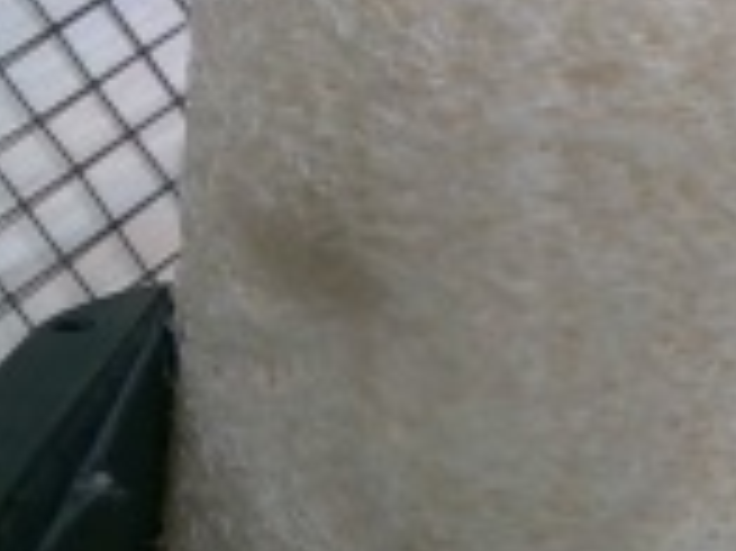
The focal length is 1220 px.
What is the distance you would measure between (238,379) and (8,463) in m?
0.016

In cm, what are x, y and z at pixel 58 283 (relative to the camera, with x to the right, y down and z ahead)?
(-6.0, 0.2, 24.5)

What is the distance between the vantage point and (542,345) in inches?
2.82

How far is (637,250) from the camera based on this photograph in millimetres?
71

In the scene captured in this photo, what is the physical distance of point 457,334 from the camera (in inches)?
2.87

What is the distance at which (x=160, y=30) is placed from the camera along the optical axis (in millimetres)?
254

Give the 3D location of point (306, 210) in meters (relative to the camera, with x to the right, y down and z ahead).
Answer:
(-0.004, -0.004, 0.077)

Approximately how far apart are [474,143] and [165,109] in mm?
188

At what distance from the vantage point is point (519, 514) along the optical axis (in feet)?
0.236

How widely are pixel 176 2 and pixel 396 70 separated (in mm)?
192

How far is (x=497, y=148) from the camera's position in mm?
72

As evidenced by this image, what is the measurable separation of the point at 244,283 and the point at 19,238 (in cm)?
17.4

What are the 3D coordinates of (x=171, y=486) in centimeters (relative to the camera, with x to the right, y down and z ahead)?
(-1.4, 1.5, 8.7)

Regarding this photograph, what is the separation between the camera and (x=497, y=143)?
0.236ft

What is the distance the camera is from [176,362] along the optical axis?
89 millimetres

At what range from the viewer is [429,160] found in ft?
0.240
